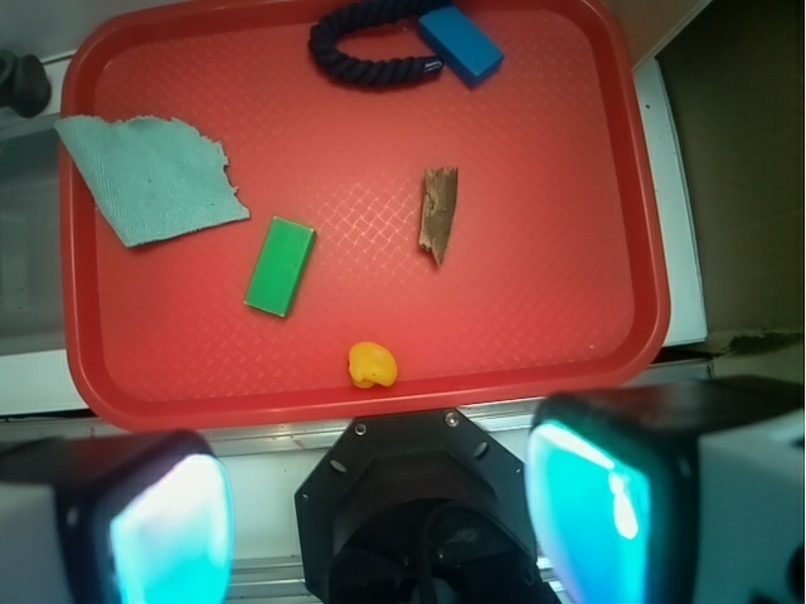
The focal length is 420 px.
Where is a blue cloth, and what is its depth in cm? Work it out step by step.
Location: (150, 175)
Opposite edges: (88, 186), (223, 151)
Size in the image = sqrt((223 - 88)**2 + (186 - 151)**2) = 139 px
True size ~ 9.3 cm
Distance from the camera = focal length * true size / size in the image = 420 * 9.3 / 139 = 28.1 cm
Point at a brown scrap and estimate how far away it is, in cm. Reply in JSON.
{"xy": [437, 213], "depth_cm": 27.3}
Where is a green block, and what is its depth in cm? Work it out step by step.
Location: (278, 267)
Opposite edges: (264, 312), (296, 223)
Size in the image = sqrt((296 - 264)**2 + (312 - 223)**2) = 95 px
True size ~ 6.1 cm
Distance from the camera = focal length * true size / size in the image = 420 * 6.1 / 95 = 27.0 cm
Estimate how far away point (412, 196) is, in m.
0.282
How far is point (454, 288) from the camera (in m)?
0.279
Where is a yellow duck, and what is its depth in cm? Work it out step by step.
Location: (373, 364)
Opposite edges: (348, 364), (397, 364)
Size in the image = 397 - 348 = 49 px
True size ~ 3.1 cm
Distance from the camera = focal length * true size / size in the image = 420 * 3.1 / 49 = 26.6 cm
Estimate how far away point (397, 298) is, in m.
0.278
